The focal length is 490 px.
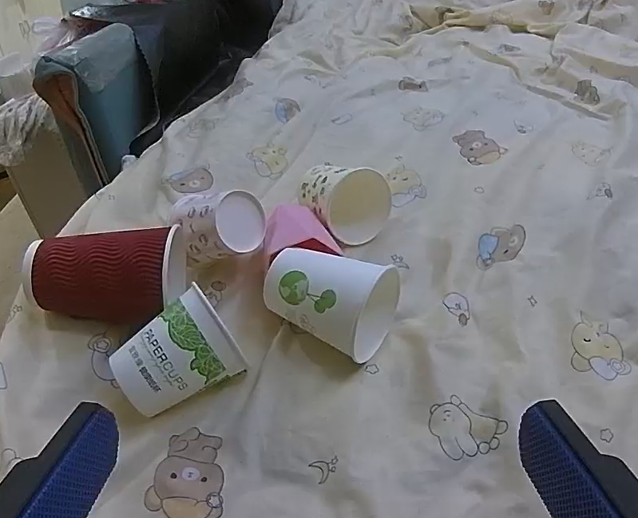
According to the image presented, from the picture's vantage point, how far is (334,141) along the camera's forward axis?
59.8 centimetres

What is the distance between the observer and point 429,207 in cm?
47.1

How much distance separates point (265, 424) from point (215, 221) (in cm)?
16.6

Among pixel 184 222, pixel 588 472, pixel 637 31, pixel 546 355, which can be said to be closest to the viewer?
pixel 588 472

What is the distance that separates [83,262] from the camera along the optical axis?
350mm

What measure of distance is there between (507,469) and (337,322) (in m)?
0.145

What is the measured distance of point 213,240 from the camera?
15.65 inches

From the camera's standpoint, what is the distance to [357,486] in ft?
0.881

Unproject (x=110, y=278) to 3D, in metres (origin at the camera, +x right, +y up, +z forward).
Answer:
(-0.157, -0.014, 0.348)

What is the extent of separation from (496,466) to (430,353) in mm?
99

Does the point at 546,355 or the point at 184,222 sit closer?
the point at 546,355

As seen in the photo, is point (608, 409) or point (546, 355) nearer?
point (608, 409)

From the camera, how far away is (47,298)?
0.354 m

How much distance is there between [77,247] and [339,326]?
0.216 m

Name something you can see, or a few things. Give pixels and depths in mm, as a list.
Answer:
- tree-logo cup (330,301): 323 mm

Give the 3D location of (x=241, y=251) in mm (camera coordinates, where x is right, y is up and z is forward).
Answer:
(-64, 6, 406)

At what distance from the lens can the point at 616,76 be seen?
690mm

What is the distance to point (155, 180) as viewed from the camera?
1.748ft
